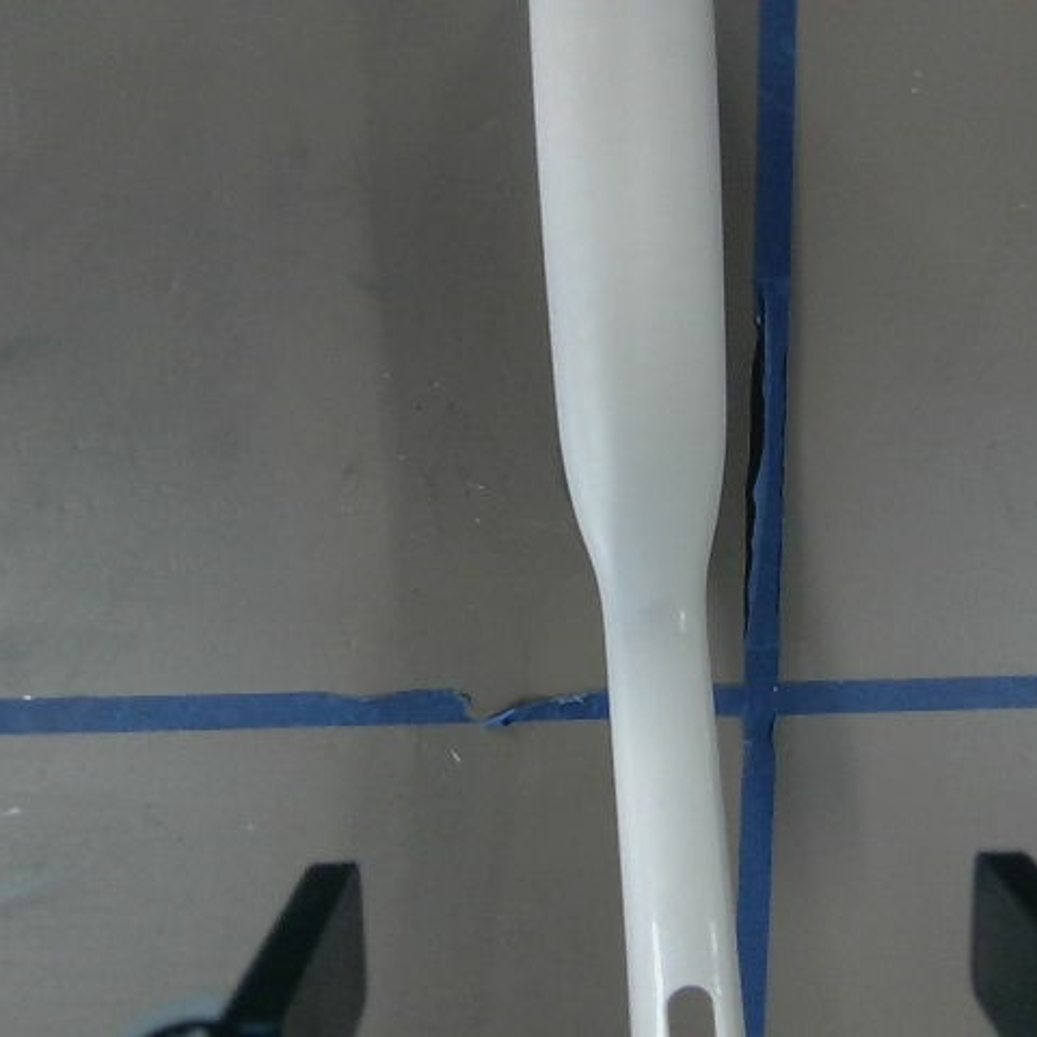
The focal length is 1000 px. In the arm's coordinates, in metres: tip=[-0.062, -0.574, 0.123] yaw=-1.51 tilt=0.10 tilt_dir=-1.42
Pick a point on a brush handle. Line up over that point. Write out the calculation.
Brush handle: pixel (623, 65)
Going straight down, the gripper lands at: (617, 763)
Error right in the picture ≈ 0.002 m
Error up in the picture ≈ 0.148 m
Picture right, in the arm's axes = (cos(yaw), sin(yaw)) = (cos(-1.51), sin(-1.51)) = (0.061, -0.998)
Picture up, in the arm's axes = (-sin(yaw), cos(yaw)) = (0.998, 0.061)
Move = error right × picture right + error up × picture up = 0.002 × (0.061, -0.998) + 0.148 × (0.998, 0.061) = (0.148, 0.007) m
Target = tip + move = (-0.062, -0.574) + (0.148, 0.007) = (0.086, -0.567) m
Length of the move = √(0.148² + 0.007²) = 0.148 m
Lined up before moving (within 0.02 m)? 0.148 ≥ 0.02, so no
